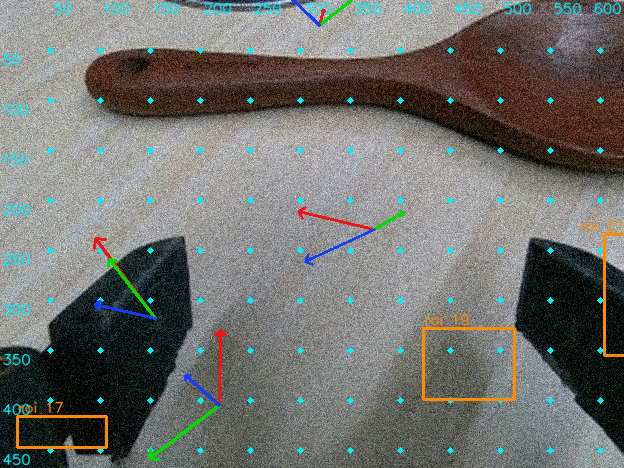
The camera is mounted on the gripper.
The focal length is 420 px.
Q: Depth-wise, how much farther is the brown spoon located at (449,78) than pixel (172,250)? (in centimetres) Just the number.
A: 5.2
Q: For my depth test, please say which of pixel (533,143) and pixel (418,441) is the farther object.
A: pixel (533,143)
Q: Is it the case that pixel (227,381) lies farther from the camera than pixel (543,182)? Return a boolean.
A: false
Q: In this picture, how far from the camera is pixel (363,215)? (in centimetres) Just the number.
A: 13.1
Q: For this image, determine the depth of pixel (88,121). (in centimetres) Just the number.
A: 14.7
